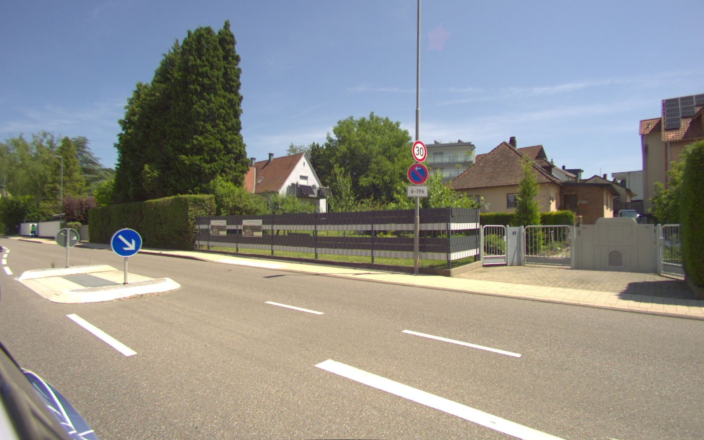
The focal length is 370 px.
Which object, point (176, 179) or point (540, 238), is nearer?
point (540, 238)

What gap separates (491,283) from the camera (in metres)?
8.62

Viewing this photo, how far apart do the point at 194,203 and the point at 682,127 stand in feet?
141

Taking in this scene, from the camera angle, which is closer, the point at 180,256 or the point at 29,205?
the point at 180,256

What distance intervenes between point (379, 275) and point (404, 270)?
75 centimetres

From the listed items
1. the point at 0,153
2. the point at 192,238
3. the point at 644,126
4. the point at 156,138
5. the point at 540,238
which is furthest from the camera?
the point at 0,153

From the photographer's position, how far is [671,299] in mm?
6680

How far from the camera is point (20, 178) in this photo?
4835 centimetres

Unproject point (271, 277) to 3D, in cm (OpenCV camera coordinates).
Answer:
(-218, 165, 1057)

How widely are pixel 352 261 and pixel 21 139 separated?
64.6 metres

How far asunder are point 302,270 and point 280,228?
317cm

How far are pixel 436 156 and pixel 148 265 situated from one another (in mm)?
54286

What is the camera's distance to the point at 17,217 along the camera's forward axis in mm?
55297

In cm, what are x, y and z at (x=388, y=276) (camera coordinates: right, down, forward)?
(114, 153, 992)

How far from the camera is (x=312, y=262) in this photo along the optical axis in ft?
42.7

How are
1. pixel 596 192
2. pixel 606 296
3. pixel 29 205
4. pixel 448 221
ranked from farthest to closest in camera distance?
pixel 29 205, pixel 596 192, pixel 448 221, pixel 606 296

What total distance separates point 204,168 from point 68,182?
36.0 metres

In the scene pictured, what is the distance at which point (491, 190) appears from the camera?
31.0 m

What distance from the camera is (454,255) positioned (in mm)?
9915

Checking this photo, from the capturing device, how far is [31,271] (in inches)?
494

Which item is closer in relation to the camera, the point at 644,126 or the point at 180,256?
the point at 180,256

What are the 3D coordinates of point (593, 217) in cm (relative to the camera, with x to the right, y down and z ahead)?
(1978, -12, 2937)

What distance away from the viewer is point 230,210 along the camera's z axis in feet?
68.8
